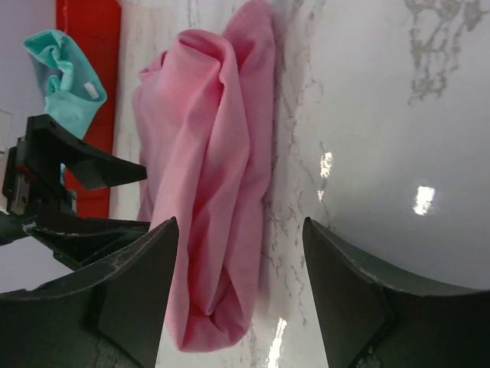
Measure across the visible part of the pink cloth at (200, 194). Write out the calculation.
Physical size ≈ 17.8 cm
Opposite edges: (196, 350), (205, 31)
Size in pixels = √((205 − 196)² + (350 − 31)²) = 319 px
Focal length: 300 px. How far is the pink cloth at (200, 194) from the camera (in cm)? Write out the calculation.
Depth = focal length × physical size / size in pixels = 300 × 17.8 / 319 = 16.7 cm
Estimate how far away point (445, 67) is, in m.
0.10
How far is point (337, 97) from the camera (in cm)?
14.2
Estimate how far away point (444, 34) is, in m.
0.10
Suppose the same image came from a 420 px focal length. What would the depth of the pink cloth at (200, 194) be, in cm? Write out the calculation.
Depth = focal length × physical size / size in pixels = 420 × 17.8 / 319 = 23.4 cm
